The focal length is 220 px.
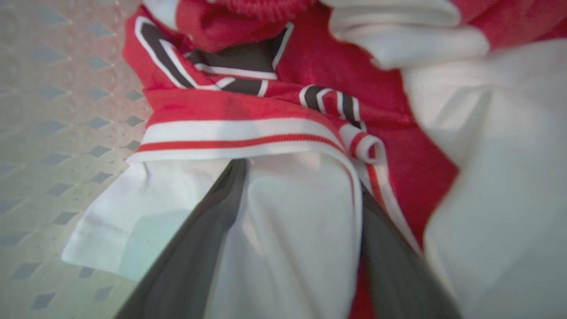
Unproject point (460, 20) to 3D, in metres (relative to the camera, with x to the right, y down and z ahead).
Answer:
(0.054, -0.041, 0.064)

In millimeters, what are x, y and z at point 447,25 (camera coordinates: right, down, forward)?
(52, -40, 66)

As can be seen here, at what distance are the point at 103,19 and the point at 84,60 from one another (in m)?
0.017

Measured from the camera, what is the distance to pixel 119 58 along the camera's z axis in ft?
0.282

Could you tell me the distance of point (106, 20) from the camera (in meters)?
0.077

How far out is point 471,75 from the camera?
2.91 inches

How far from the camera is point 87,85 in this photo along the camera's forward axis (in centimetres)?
7.8

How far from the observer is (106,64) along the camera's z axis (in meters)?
0.082

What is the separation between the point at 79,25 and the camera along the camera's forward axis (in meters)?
0.071

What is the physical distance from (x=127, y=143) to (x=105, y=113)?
1.8 cm

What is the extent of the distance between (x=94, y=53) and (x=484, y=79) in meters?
0.142

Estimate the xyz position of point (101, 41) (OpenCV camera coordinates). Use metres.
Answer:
(-0.069, -0.042, 0.078)

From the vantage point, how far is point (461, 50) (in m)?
0.069

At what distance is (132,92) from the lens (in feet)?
0.313

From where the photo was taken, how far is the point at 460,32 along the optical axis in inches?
2.65

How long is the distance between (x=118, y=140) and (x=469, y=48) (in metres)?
0.140
